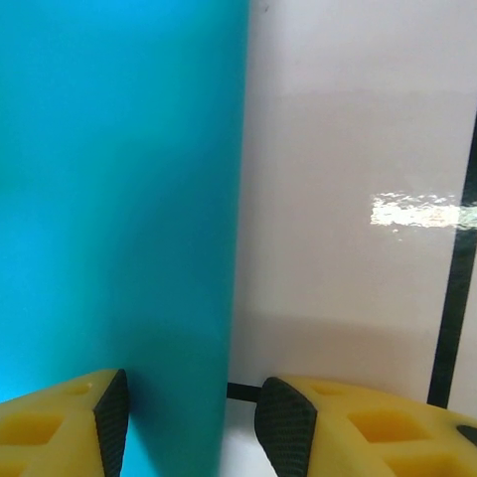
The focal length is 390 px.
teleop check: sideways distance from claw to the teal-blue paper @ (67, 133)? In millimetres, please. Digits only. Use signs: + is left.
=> +29
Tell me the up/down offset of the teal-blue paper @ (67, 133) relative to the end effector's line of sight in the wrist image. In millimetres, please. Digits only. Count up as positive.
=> +56
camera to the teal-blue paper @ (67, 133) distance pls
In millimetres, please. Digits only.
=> 81
